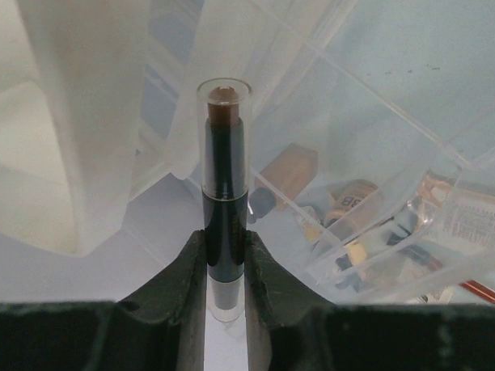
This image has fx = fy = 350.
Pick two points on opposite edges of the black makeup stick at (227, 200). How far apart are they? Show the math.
Physical size ~ 1.5 cm
Edge pixels: (203, 200), (247, 200)
Size in the image = 247 - 203 = 44 px
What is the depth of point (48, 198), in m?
0.22
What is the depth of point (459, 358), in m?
0.03
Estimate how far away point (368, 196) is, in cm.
31.4
